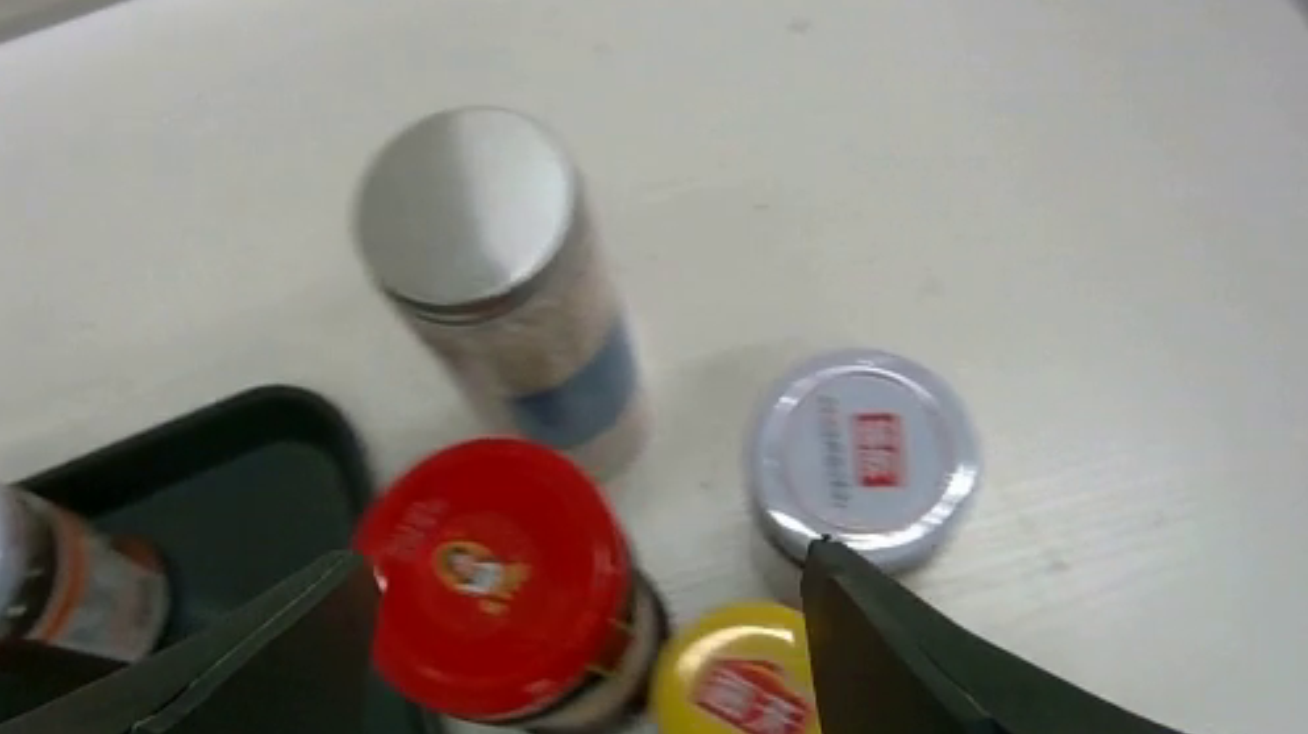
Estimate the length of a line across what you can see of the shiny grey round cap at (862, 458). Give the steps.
True span: about 6.1 cm
Edge pixels: (748, 446), (980, 472)
Span in the image = sqrt((980 - 748)^2 + (472 - 446)^2) = 233 px
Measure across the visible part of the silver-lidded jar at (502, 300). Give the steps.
True span: about 5.3 cm
Edge pixels: (415, 328), (603, 268)
Span in the image = sqrt((603 - 415)^2 + (328 - 268)^2) = 197 px
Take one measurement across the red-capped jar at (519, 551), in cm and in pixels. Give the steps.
True span: about 6.4 cm
Edge pixels: (477, 719), (545, 448)
Span in the image = sqrt((545 - 477)^2 + (719 - 448)^2) = 279 px
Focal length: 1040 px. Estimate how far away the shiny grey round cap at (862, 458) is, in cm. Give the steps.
Distance = focal length * true span / span in the image = 1040 * 6.1 / 233 = 27.2 cm
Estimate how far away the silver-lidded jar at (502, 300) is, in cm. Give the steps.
Distance = focal length * true span / span in the image = 1040 * 5.3 / 197 = 28.0 cm
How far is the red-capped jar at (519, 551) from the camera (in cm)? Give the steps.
Distance = focal length * true span / span in the image = 1040 * 6.4 / 279 = 23.9 cm
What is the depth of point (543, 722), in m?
0.250
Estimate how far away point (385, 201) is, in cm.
26.2
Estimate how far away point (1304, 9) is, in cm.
41.4
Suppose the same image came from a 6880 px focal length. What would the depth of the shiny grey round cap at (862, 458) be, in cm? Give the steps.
Distance = focal length * true span / span in the image = 6880 * 6.1 / 233 = 180.1 cm
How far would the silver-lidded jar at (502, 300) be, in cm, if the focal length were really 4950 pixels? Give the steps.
Distance = focal length * true span / span in the image = 4950 * 5.3 / 197 = 133.2 cm
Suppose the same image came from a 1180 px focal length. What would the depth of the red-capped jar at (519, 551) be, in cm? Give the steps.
Distance = focal length * true span / span in the image = 1180 * 6.4 / 279 = 27.1 cm
